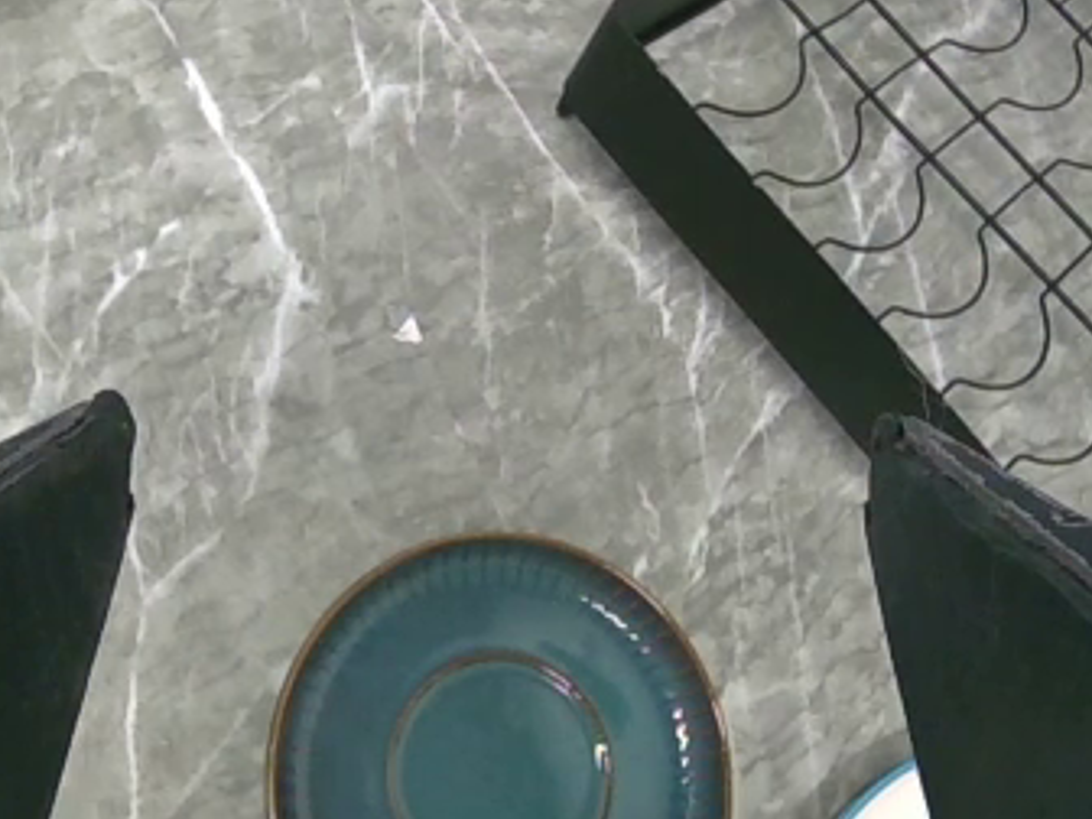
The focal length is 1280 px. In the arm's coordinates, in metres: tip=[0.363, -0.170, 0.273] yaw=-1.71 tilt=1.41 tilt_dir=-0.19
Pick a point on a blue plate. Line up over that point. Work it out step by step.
Blue plate: at (498, 778)
Where the gripper would land: (249, 769)
Error right in the image ≈ 0.072 m
Error up in the image ≈ 0.002 m
Image right, in the arm's axes = (cos(yaw), sin(yaw)) = (cos(-1.71), sin(-1.71)) = (-0.139, -0.990)
Image up, in the arm's axes = (-sin(yaw), cos(yaw)) = (0.990, -0.139)
Move = error right × image right + error up × image up = 0.072 × (-0.139, -0.990) + 0.002 × (0.990, -0.139) = (-0.008, -0.072) m
New position = tip + move = (0.363, -0.170) + (-0.008, -0.072) = (0.355, -0.242) m
Distance to move = √((-0.008)² + (-0.072)²) = 0.072 m
Lined up before the move (within 0.02 m)? 0.072 ≥ 0.02, so no
